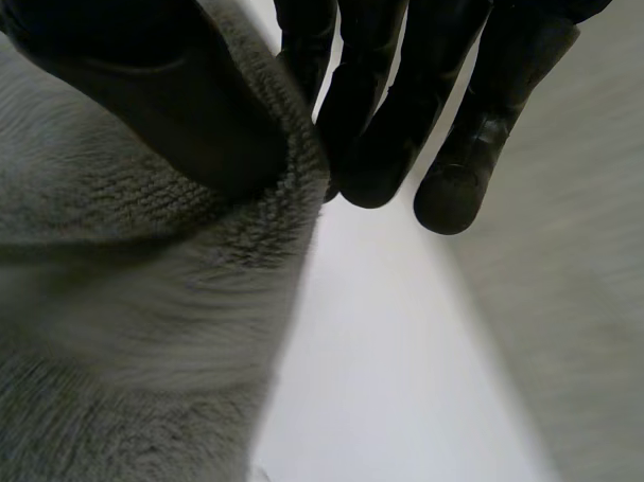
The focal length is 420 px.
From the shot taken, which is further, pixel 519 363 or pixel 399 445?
pixel 519 363

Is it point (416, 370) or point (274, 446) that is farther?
point (416, 370)

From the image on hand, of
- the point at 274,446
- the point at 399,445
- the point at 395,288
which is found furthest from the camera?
the point at 395,288

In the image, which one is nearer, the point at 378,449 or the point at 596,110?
the point at 378,449

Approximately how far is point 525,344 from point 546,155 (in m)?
0.263

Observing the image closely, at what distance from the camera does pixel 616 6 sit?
0.495m

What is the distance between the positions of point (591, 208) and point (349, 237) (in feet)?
1.034

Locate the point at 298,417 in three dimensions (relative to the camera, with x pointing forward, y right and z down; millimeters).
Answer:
(309, -17, 130)

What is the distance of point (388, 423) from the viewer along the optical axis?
37.6 centimetres

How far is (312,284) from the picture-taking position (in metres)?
0.394

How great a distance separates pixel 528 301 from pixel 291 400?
1.361 ft

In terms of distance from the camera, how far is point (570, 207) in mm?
542

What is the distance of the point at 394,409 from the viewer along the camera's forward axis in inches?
15.38

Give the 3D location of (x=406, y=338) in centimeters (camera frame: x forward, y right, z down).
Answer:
(46.4, 9.4, 10.8)

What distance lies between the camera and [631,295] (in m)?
0.509

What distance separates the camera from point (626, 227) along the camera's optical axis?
0.507 metres

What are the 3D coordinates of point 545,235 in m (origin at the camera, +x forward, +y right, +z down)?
(0.564, 0.301, -0.007)

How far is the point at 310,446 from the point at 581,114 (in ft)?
1.662

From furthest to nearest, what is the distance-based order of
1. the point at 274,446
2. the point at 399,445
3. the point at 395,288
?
the point at 395,288
the point at 399,445
the point at 274,446

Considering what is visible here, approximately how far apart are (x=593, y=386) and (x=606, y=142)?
1.018 ft

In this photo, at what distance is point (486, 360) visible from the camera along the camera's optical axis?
0.581 m

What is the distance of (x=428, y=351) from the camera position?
1.589ft

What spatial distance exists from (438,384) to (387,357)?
3.44 inches
